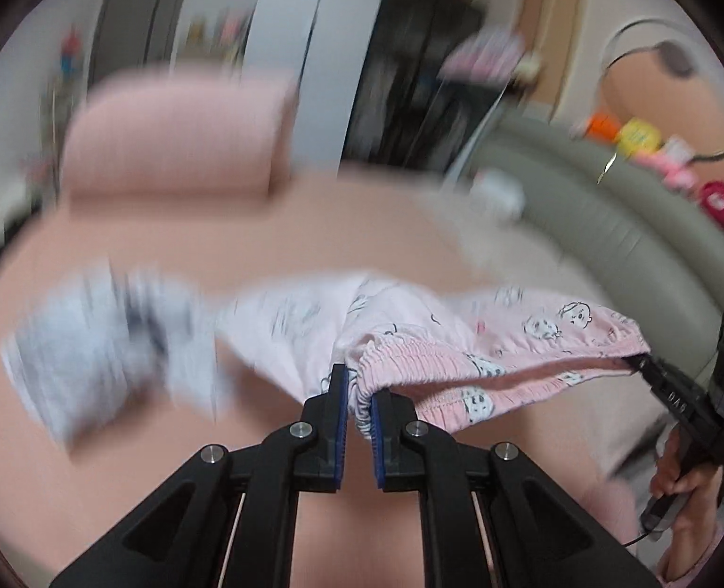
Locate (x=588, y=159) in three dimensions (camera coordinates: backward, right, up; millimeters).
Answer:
(-774, 878, 523)

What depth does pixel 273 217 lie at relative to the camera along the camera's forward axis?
0.77 metres

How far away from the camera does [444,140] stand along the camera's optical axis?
206.9 cm

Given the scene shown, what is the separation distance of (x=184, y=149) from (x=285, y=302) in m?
0.71

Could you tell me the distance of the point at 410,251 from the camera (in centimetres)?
79.7

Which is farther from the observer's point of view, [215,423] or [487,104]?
[487,104]

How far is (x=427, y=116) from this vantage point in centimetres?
190.1

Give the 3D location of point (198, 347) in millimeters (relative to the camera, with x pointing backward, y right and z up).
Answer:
(-382, -246, -79)

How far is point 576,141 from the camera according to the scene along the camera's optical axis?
82.1cm

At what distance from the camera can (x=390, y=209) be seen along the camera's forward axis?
1.01 metres

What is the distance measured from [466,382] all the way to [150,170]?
0.88 metres

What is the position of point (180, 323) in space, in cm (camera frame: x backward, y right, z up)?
(-40.6, -29.7, -4.7)

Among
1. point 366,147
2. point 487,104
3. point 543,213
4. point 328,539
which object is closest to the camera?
point 328,539

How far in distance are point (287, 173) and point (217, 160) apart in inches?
18.02

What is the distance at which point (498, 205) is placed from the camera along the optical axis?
3.534 feet

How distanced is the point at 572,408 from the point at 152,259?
969 millimetres

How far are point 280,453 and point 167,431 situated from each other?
34.4 centimetres

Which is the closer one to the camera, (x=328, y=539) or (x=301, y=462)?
(x=301, y=462)

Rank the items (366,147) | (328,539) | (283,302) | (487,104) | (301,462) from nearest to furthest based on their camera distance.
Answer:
1. (301,462)
2. (283,302)
3. (328,539)
4. (487,104)
5. (366,147)

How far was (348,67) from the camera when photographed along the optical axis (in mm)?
1531

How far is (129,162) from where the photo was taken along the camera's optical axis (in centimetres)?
54.8

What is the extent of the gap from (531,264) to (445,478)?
3.127 ft

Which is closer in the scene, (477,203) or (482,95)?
(477,203)
